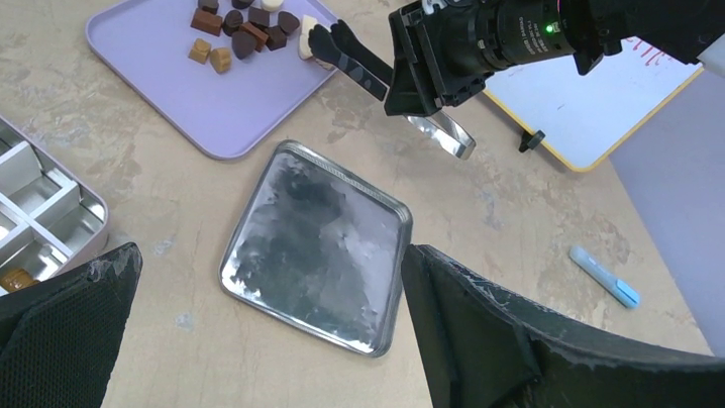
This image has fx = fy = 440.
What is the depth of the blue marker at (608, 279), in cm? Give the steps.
True span ≈ 12.1 cm
Opposite edges: (571, 247), (638, 306)
Apparent span = sqrt((638 - 571)^2 + (306 - 247)^2) = 89 px
Distance from the camera = focal length * true span / apparent span = 440 * 12.1 / 89 = 59.8 cm
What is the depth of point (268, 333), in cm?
39.9
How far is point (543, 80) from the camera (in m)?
0.647
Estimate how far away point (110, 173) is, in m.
0.405
